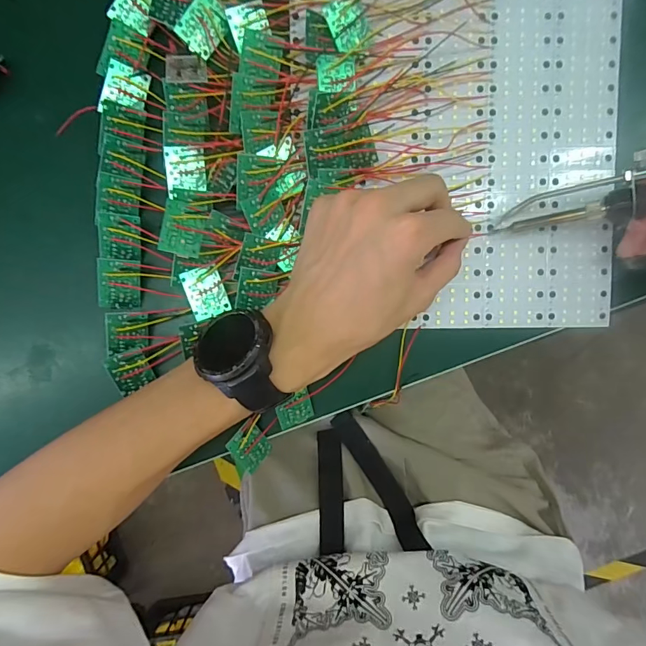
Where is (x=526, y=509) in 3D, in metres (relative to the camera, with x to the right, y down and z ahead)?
(0.206, 0.189, 0.425)

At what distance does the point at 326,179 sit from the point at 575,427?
1.058 metres

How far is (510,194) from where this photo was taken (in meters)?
0.305

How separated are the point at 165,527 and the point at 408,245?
3.555 feet

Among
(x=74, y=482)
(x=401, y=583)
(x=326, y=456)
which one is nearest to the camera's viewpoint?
(x=74, y=482)

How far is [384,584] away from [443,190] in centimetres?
30.3

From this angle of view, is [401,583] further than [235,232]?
Yes

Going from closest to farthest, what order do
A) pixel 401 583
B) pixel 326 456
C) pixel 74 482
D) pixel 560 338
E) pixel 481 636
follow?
pixel 74 482, pixel 481 636, pixel 401 583, pixel 326 456, pixel 560 338

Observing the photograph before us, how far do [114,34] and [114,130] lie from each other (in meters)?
0.060

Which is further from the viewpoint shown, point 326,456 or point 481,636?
point 326,456

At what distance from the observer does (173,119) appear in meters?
0.284

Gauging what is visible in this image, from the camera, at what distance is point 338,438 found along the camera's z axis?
44.3 centimetres

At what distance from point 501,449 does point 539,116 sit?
0.328m

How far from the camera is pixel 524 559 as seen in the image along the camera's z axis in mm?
399

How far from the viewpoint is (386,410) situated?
0.431 meters

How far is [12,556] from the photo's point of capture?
232 millimetres

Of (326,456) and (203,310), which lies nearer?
(203,310)

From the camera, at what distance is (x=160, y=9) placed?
283 millimetres

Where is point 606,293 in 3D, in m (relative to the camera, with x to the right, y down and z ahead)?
(0.205, -0.021, 0.307)

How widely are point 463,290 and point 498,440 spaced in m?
0.246

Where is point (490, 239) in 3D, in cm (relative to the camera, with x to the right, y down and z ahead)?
(12.1, -6.0, 30.7)

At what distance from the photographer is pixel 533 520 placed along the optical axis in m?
0.426

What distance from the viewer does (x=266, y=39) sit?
276 millimetres
